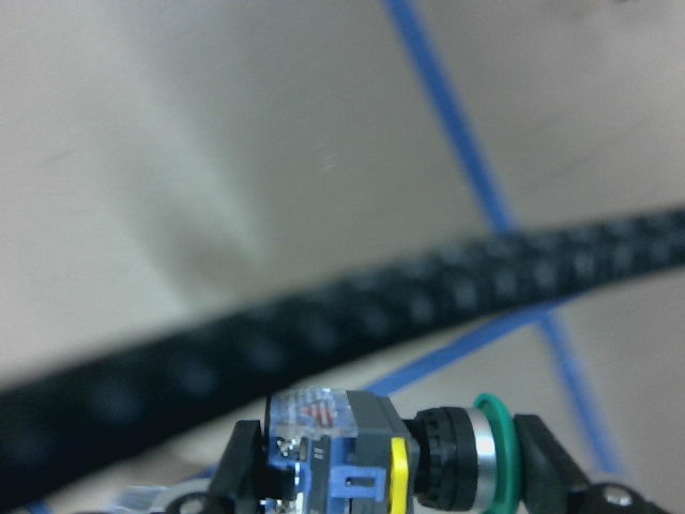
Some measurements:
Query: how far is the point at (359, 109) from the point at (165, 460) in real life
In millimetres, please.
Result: Just about 177 mm.
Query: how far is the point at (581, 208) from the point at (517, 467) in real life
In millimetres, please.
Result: Just about 121 mm.
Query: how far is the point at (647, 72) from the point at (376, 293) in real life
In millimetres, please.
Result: Just about 145 mm.
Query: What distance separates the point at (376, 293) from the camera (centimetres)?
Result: 21.6 cm from the camera.
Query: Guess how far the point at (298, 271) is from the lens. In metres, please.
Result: Its depth is about 0.212 m.
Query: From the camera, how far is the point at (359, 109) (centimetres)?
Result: Estimated at 20.0 cm.
